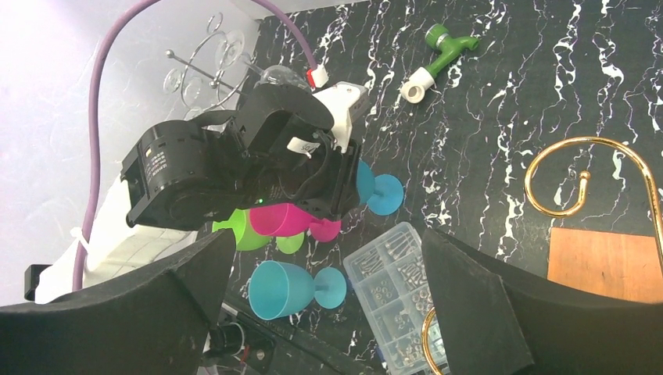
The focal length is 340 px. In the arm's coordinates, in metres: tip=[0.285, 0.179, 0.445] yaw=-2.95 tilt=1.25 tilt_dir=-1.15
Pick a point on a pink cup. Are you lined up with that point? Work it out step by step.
Pink cup: at (286, 223)
Where the gripper would land if it went straight down: (490, 277)
Offset right in the image: about -0.253 m
Offset up in the image: about 0.084 m
Image right, in the arm's axes = (cos(yaw), sin(yaw)) = (cos(-2.95), sin(-2.95)) = (-0.982, -0.190)
Image up, in the arm's axes = (-sin(yaw), cos(yaw)) = (0.190, -0.982)
Move = offset right * image right + offset up * image up = -0.253 * (-0.982, -0.190) + 0.084 * (0.190, -0.982) = (0.264, -0.034) m
Target = tip + move = (0.285, 0.179) + (0.264, -0.034) = (0.549, 0.145) m
Distance to move = sqrt(0.264^2 + (-0.034)^2) = 0.266 m
Lined up (within 0.02 m)? 0.266 >= 0.02, so no
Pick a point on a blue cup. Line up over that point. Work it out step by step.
Blue cup: at (272, 281)
Where the gripper would land if it went straight down: (490, 277)
Offset right in the image: about -0.306 m
Offset up in the image: about -0.001 m
Image right, in the arm's axes = (cos(yaw), sin(yaw)) = (cos(-2.95), sin(-2.95)) = (-0.982, -0.190)
Image up, in the arm's axes = (-sin(yaw), cos(yaw)) = (0.190, -0.982)
Move = offset right * image right + offset up * image up = -0.306 * (-0.982, -0.190) + (-0.001) * (0.190, -0.982) = (0.300, 0.059) m
Target = tip + move = (0.285, 0.179) + (0.300, 0.059) = (0.585, 0.238) m
Distance to move = sqrt(0.300^2 + 0.059^2) = 0.306 m
Lined up already (within 0.02 m)? 0.306 >= 0.02, so no
